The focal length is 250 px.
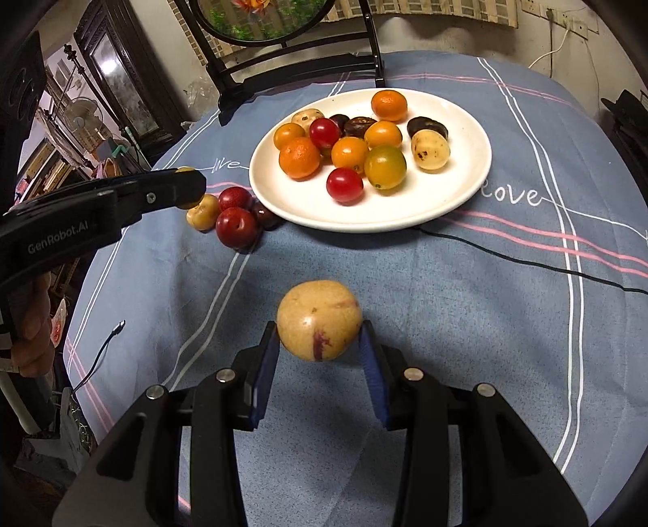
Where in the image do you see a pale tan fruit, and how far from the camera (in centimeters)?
(319, 319), 10.2 centimeters

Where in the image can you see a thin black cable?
(527, 263)

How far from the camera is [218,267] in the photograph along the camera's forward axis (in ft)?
0.778

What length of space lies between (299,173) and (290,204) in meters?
0.037

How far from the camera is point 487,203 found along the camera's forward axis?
181 millimetres

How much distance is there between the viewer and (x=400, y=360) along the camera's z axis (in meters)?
0.089

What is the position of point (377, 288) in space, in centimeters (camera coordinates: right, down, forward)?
(4.1, 1.7, 18.0)

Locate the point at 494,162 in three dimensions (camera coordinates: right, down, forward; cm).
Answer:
(18.0, -10.6, 19.6)

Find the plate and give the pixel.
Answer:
[458,191]

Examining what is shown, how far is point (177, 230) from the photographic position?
11.22 inches

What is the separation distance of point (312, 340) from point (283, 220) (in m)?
0.166

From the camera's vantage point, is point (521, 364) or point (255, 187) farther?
point (255, 187)

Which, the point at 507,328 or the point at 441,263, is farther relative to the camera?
the point at 441,263

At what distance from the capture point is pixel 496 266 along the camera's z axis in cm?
15.5

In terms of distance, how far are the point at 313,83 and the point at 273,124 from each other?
6.91 inches

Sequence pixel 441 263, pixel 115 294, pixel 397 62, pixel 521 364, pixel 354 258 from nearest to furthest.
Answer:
pixel 521 364, pixel 441 263, pixel 354 258, pixel 115 294, pixel 397 62

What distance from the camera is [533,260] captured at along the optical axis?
145 millimetres

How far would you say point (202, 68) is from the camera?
951mm

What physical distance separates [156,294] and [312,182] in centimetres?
21.8

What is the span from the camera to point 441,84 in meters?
0.294
